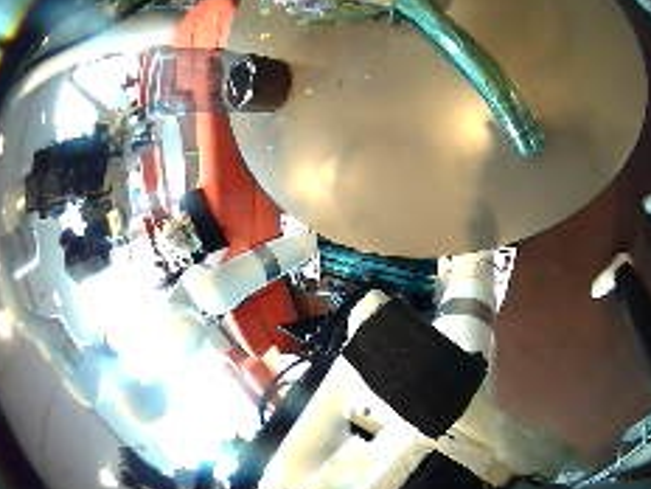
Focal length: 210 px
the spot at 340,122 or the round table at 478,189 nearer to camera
The round table at 478,189.
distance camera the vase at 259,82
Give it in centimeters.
Approximately 32.3 cm.
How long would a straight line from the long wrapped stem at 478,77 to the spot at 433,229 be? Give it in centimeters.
Approximately 21.9 cm.
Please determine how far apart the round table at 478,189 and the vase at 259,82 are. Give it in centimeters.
Approximately 40.3 cm.
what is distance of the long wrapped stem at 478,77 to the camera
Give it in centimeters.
Approximately 16.3 cm.
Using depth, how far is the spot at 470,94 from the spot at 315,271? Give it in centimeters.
Approximately 54.7 cm.
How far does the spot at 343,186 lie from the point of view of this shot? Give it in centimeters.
Approximately 37.8 cm.
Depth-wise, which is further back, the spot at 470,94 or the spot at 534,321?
The spot at 534,321.
